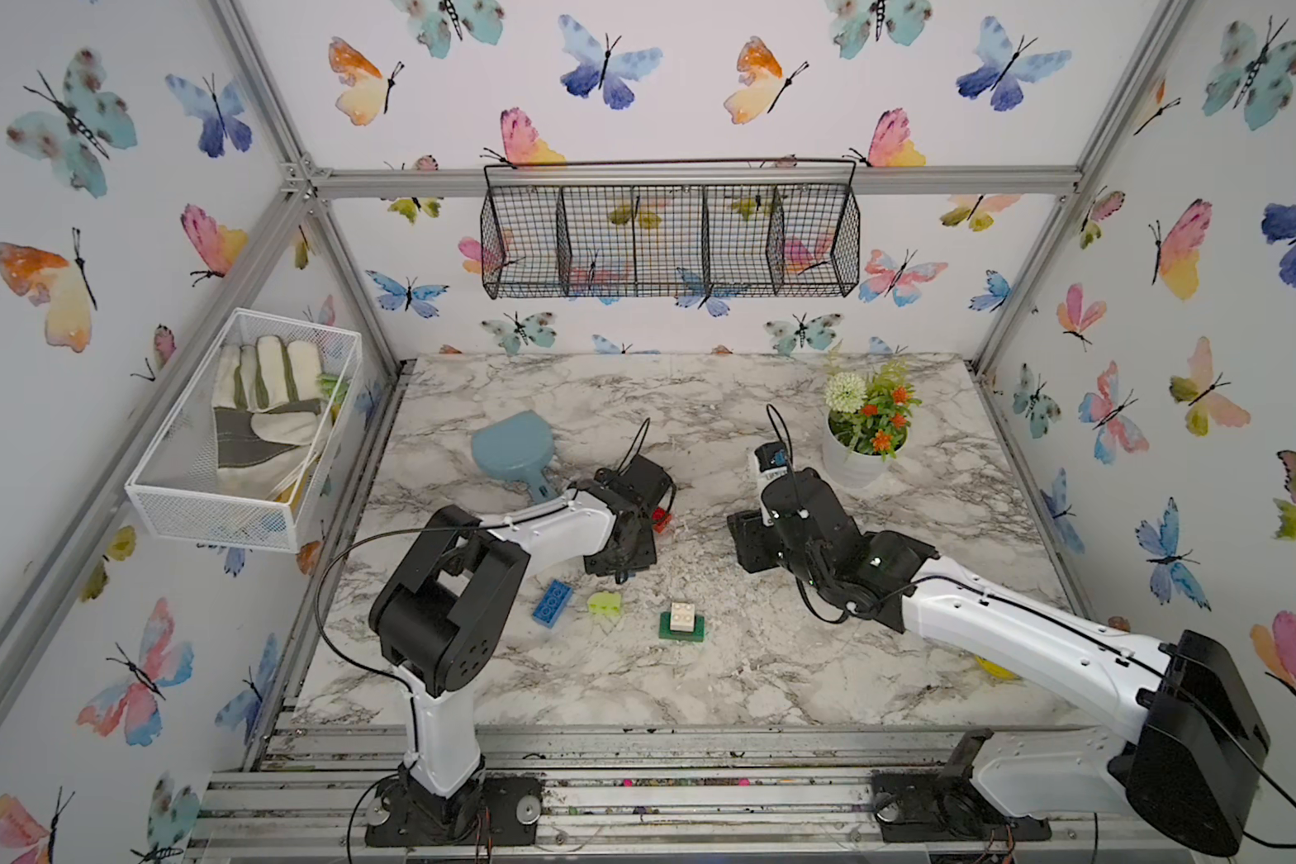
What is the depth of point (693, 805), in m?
0.76
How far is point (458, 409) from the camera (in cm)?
117.9
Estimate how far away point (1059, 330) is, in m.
1.04
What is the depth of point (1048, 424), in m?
1.08
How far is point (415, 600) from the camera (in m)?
0.51
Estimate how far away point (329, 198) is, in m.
0.98
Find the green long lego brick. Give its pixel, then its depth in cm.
(696, 634), 88.1 cm
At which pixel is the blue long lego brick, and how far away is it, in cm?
(551, 605), 90.7 cm
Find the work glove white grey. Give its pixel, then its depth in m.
(268, 396), 0.785 m
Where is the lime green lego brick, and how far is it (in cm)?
(601, 602), 90.0 cm
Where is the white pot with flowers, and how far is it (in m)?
(866, 424), 0.962 m
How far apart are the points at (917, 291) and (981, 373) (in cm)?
25.2
